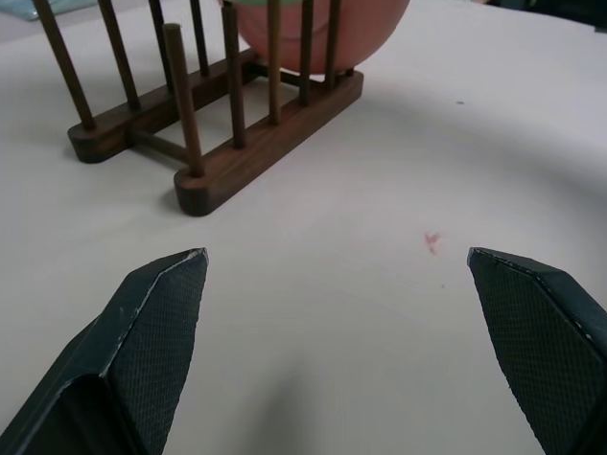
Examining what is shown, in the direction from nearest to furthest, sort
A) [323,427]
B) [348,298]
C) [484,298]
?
[484,298]
[323,427]
[348,298]

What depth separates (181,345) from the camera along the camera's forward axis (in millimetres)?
82

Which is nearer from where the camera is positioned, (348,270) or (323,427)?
(323,427)

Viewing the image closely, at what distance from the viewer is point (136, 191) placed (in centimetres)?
22.7

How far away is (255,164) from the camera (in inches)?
9.28

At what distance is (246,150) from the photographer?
230mm

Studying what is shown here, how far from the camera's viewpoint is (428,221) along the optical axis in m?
0.21

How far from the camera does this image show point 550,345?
6.9 centimetres

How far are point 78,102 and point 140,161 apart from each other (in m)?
0.05

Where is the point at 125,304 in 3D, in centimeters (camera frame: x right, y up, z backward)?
(-3.2, -1.4, -6.8)

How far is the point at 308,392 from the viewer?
0.450 feet

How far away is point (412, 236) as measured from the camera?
0.674 feet

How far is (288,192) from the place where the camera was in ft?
0.77

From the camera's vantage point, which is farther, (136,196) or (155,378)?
(136,196)

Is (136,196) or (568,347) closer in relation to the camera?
(568,347)

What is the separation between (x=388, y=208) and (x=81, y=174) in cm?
19.1

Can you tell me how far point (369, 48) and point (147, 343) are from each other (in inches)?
11.14

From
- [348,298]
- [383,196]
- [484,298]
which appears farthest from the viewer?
[383,196]

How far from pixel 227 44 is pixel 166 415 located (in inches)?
6.94

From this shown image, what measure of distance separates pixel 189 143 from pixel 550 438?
0.18 metres

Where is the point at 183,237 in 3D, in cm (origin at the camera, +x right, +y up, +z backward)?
(-6.3, -0.5, -20.0)

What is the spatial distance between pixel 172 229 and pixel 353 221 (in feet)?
0.32

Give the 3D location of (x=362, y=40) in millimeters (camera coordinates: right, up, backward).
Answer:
(44, 138, -280)
